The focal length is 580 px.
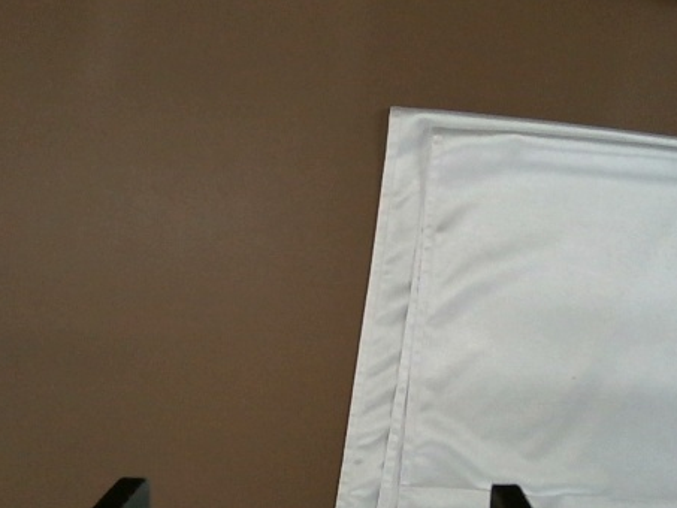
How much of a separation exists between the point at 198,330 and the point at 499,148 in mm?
349

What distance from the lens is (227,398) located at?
1.907 feet

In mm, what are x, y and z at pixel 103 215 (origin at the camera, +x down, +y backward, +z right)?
(-38, -592, -235)

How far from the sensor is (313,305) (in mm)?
578

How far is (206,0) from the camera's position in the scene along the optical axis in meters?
0.591

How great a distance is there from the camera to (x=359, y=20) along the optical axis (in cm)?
58.2

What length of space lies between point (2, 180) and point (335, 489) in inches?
18.13

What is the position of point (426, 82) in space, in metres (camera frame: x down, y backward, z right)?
(-0.167, -0.576, 0.087)

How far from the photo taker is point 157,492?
1.913ft

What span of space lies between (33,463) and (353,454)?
33.0 centimetres

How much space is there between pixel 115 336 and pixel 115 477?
145 millimetres

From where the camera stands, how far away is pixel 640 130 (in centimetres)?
56.1

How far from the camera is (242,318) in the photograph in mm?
582

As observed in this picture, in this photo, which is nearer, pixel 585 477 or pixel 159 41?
pixel 585 477

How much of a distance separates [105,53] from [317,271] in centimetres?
30.4

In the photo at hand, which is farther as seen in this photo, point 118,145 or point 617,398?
point 118,145

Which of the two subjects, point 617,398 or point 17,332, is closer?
point 617,398

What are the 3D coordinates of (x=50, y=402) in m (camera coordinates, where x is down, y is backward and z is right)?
(0.153, -0.591, -0.295)

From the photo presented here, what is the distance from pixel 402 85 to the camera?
1.893ft

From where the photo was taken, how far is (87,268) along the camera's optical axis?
1.942 ft

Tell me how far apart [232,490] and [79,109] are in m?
0.414
